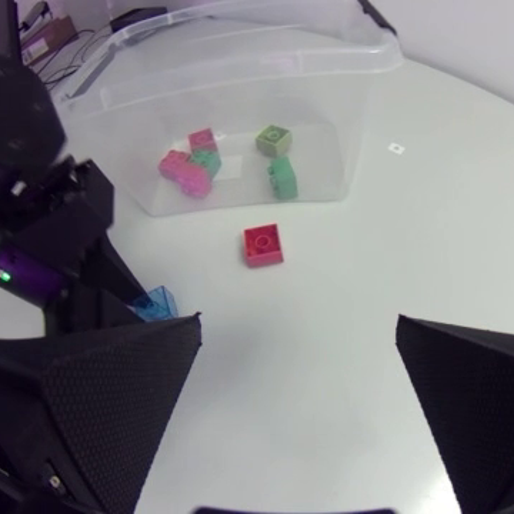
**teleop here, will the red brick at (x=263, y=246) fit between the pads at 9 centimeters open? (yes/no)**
Yes.

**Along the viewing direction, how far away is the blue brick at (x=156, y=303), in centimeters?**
25.2 centimeters.

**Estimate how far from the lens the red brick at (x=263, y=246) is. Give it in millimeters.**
291 millimeters.

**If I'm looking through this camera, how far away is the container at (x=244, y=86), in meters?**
0.204 meters.

